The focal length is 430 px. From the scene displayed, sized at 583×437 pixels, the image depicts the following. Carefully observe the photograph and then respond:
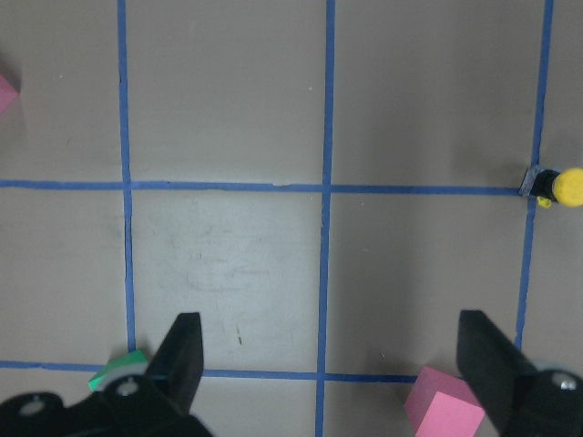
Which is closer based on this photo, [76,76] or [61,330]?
[76,76]

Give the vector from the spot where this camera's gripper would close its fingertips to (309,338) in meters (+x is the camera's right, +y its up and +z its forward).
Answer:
(0.001, -0.111, 0.366)

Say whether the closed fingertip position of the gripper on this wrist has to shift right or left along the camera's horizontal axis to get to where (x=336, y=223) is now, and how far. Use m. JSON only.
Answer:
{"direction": "right", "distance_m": 0.033}

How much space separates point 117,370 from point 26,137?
29.8 centimetres

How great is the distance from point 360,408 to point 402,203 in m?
0.263

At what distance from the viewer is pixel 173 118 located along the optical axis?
0.495m

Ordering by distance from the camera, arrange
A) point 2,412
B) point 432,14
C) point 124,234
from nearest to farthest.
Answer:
point 2,412 → point 432,14 → point 124,234

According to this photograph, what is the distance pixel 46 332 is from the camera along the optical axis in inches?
21.08

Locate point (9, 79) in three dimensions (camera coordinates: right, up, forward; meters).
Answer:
(-0.338, 0.161, 0.495)

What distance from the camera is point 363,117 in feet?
1.601

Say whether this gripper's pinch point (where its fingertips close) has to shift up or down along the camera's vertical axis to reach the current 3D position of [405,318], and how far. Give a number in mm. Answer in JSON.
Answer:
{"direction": "down", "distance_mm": 84}

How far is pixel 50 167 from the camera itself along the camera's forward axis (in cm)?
50.7

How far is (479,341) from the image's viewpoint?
0.126m

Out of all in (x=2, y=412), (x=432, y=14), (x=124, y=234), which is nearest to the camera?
(x=2, y=412)

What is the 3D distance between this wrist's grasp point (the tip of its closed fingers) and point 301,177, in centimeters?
35.1

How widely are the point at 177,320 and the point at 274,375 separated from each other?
431mm

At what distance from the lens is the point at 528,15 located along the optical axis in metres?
0.468

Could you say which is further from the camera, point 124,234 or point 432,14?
point 124,234

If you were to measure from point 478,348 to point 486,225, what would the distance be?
1.342ft

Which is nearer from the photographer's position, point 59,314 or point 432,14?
point 432,14

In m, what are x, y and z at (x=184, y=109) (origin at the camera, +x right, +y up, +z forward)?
(-0.133, 0.124, 0.493)

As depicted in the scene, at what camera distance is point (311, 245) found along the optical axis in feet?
1.672

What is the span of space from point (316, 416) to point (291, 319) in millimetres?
132

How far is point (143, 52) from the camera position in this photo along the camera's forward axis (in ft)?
1.595

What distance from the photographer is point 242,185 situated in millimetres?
503

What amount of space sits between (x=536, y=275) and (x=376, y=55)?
318 millimetres

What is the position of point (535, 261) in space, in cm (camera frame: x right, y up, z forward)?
(27.9, -5.3, 50.3)
